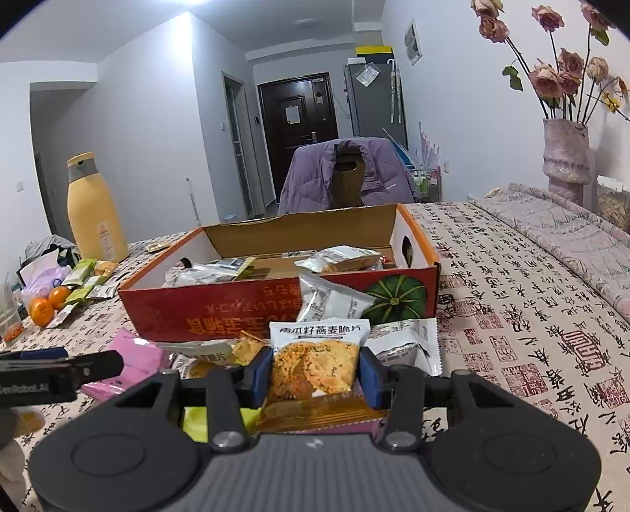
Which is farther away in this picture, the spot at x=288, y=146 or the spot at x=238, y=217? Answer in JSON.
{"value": "spot at x=288, y=146"}

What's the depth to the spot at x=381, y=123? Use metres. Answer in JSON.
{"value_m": 2.64}

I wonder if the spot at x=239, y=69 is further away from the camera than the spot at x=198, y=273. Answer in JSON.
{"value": true}

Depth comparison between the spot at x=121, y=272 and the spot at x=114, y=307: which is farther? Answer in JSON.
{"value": "spot at x=121, y=272"}

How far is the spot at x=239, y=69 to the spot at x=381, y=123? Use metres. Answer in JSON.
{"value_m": 2.36}

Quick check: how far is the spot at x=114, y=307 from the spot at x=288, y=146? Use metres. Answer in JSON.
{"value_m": 4.55}

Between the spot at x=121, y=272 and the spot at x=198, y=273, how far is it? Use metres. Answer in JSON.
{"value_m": 0.39}

